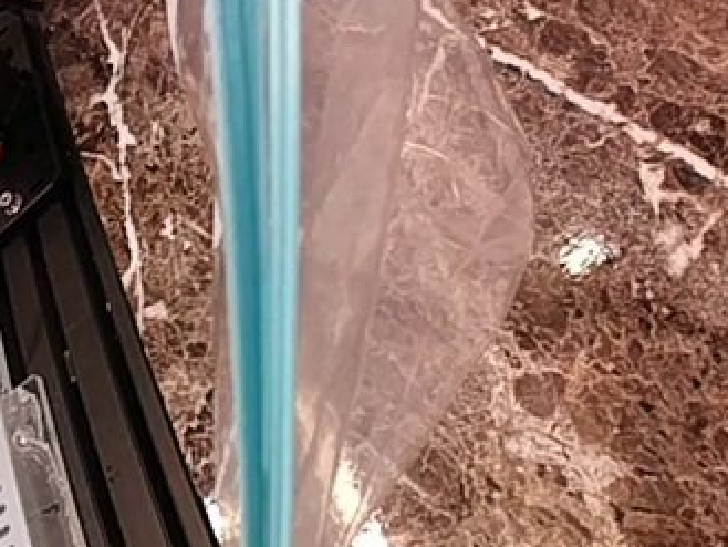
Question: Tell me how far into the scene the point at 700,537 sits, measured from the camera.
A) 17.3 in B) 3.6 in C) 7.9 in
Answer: C

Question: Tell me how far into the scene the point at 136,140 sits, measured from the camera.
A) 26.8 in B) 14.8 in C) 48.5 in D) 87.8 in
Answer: B

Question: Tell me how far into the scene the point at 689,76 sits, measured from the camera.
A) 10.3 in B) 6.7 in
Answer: A

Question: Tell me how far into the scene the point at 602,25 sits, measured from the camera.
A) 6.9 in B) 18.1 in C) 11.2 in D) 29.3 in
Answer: C

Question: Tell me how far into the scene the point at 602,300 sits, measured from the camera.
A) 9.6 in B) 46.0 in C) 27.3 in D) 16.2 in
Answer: A

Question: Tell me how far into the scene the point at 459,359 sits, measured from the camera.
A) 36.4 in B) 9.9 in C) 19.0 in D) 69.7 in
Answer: B

